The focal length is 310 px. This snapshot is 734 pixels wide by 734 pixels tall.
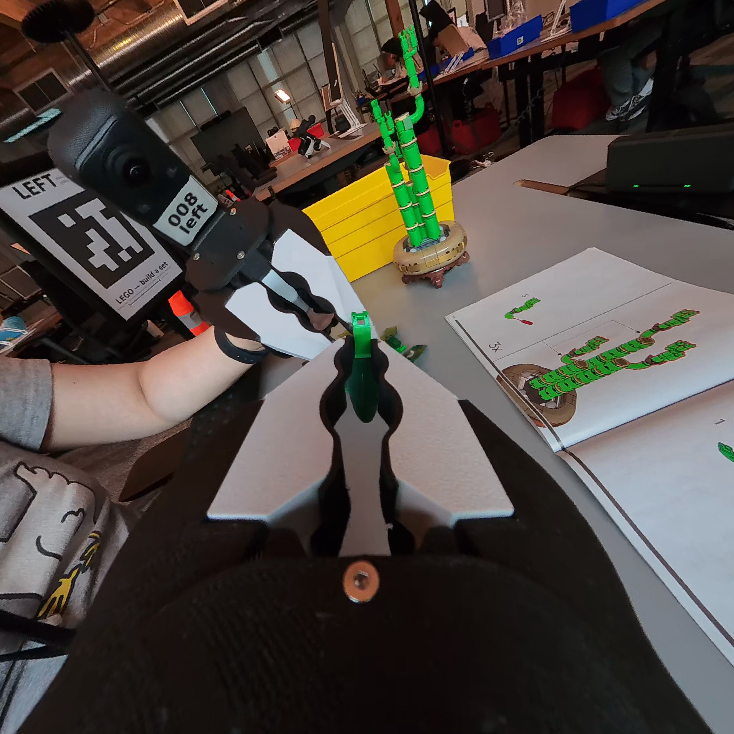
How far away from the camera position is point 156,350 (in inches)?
108.96

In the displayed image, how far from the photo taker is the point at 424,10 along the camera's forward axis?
8.352ft

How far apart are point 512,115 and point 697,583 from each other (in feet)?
15.99

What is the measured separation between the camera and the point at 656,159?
0.35 m

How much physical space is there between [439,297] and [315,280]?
0.849 ft

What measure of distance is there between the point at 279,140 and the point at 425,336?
440.6 cm

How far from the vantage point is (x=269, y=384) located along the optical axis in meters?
0.42

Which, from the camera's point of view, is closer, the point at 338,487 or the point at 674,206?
the point at 338,487

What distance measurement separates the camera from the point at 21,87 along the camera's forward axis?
4.36 metres

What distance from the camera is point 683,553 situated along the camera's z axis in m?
0.15

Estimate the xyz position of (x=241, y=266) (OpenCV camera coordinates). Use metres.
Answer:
(-0.081, -0.065, 0.199)

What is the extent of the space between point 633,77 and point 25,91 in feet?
24.08

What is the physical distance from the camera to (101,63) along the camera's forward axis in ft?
14.50

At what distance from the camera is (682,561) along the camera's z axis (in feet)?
0.50

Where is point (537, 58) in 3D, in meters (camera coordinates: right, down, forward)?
(1.152, -2.087, 2.082)

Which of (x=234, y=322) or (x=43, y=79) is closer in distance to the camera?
(x=234, y=322)

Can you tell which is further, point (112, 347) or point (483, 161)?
point (483, 161)
